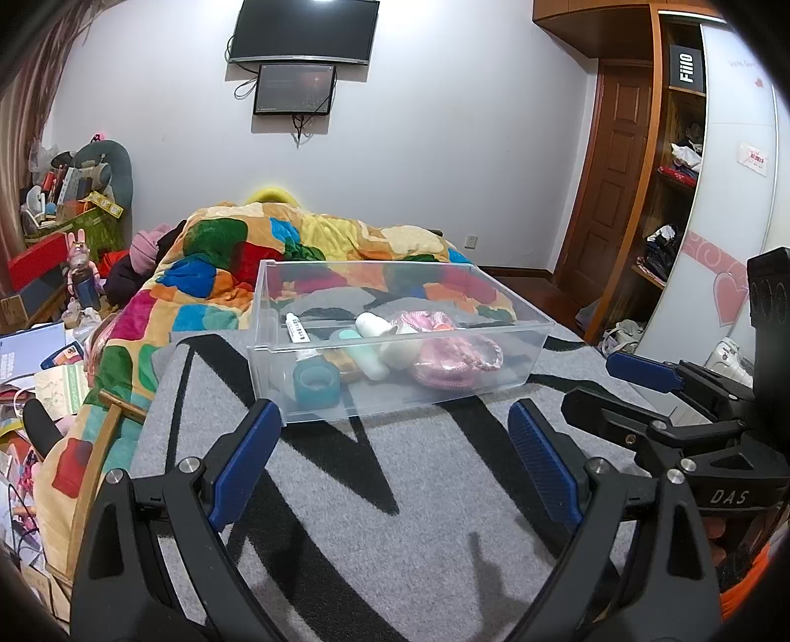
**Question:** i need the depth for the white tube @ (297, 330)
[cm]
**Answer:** 29.7 centimetres

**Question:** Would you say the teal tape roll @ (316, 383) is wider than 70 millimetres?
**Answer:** no

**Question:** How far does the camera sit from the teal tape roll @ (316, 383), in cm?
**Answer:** 19.4 centimetres

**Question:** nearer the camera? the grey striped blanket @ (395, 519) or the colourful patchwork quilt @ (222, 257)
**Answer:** the grey striped blanket

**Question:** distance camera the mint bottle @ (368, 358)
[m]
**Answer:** 0.198 metres

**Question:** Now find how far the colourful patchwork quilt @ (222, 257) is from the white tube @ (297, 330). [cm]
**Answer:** 44.3 centimetres

